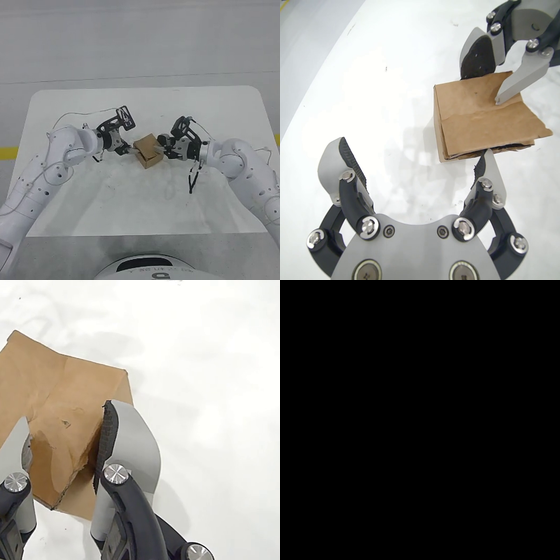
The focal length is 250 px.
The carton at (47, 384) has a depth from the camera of 0.13m.
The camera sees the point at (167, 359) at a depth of 0.24m.
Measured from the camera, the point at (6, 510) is 0.07m away.
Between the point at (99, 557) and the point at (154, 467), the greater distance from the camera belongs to the point at (99, 557).
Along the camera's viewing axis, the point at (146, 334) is 0.25m out.
